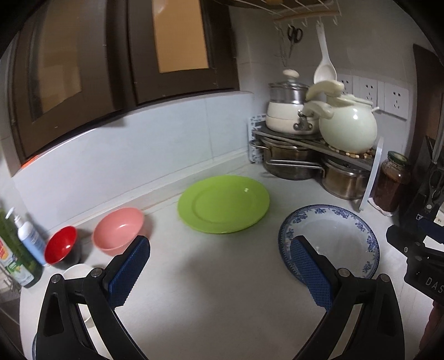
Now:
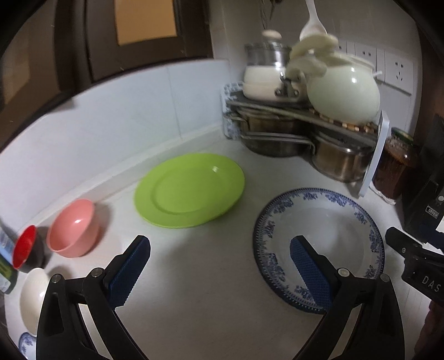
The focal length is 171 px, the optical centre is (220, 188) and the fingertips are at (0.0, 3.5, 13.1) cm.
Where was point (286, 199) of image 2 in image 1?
[302, 213]
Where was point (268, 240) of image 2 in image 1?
[289, 242]
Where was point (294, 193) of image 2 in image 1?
[308, 208]
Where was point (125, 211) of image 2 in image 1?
[168, 220]
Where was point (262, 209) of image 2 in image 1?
[283, 220]
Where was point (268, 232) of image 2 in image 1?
[289, 236]
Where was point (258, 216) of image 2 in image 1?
[281, 225]
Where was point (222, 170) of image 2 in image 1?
[250, 190]
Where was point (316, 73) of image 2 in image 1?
[325, 116]
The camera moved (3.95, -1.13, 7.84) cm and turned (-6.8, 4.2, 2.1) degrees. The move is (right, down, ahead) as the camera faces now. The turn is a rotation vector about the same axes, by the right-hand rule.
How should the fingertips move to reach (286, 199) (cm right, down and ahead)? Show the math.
In image 1: (302, 213)
Lens distortion: too large to triangulate
Depth ≈ 26.9 cm
Right of the camera ≈ 11.1 cm
Down from the camera ≈ 1.9 cm
Offset = (right, down, depth) - fingertips = (11.1, 1.9, 26.9) - (0.0, 3.5, 13.1) = (11.1, -1.6, 13.8) cm
Between the fingers? no
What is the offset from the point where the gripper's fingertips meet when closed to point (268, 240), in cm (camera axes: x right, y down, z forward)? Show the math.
In image 1: (289, 242)
Lens distortion: too large to triangulate
Depth ≈ 21.8 cm
Right of the camera ≈ 6.5 cm
Down from the camera ≈ 7.0 cm
Offset = (right, down, depth) - fingertips = (6.5, 7.0, 21.8) - (0.0, 3.5, 13.1) = (6.5, 3.5, 8.7) cm
Between the fingers? no
